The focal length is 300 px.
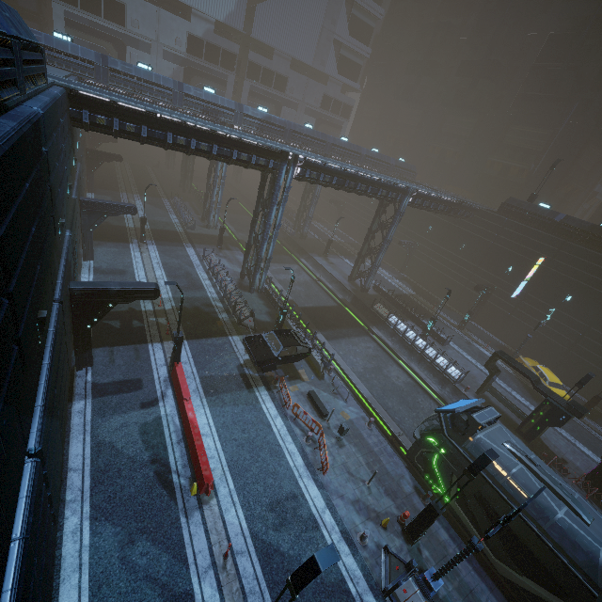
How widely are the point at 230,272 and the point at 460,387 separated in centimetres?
2250

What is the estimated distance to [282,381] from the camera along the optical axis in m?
17.8

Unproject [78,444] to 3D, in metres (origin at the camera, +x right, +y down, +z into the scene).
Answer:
(-9.19, 5.92, 12.43)

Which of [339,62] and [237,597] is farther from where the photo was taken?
[339,62]

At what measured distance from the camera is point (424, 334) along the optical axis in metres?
28.8

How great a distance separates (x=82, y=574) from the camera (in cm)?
934

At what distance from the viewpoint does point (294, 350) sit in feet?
61.4

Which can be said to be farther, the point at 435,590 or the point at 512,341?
the point at 512,341

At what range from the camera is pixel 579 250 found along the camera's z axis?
28609 millimetres

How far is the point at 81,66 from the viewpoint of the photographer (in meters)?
24.5

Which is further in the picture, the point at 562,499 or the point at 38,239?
the point at 562,499

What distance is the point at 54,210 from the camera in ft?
31.6

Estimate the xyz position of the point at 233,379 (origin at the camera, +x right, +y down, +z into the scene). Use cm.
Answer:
(-399, 466, 1784)

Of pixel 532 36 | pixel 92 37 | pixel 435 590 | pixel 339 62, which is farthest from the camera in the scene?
pixel 339 62

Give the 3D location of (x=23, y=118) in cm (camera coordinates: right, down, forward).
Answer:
(-600, -395, 649)

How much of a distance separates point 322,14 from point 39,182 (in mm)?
65309

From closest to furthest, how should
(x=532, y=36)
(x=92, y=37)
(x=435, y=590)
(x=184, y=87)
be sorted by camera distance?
(x=435, y=590), (x=184, y=87), (x=92, y=37), (x=532, y=36)

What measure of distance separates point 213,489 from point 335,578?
5629 millimetres

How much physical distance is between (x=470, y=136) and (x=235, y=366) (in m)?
55.8

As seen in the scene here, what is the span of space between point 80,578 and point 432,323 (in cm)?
2788

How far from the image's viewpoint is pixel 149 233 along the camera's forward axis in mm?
31391

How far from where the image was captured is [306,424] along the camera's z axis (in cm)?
1627

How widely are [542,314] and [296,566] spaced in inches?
1309
